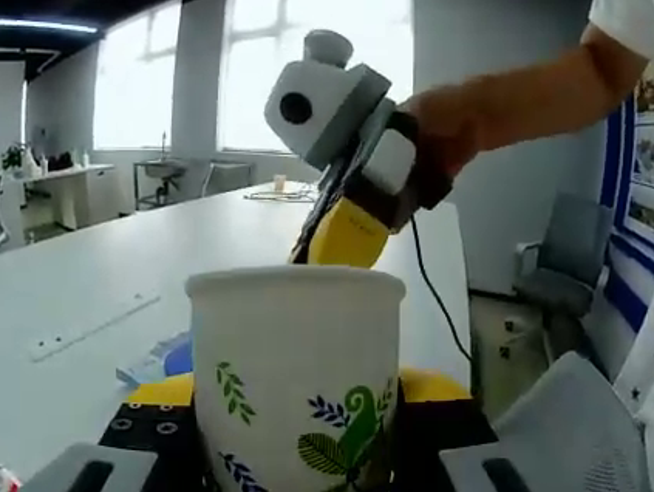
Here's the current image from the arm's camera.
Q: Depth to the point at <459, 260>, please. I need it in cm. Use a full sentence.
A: The point at <459, 260> is at a depth of 91.7 cm.
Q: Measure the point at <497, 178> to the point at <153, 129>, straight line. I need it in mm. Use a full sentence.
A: The distance from the point at <497, 178> to the point at <153, 129> is 3466 mm.
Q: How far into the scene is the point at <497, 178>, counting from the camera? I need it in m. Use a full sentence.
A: Along the camera's viewing axis, the point at <497, 178> is 2.116 m out.
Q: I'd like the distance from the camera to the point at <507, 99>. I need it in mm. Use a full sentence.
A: The estimated depth of the point at <507, 99> from the camera is 207 mm.
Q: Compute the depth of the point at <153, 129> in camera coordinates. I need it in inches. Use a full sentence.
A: The camera is separated from the point at <153, 129> by 123.9 in.
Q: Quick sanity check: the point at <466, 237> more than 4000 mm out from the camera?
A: no
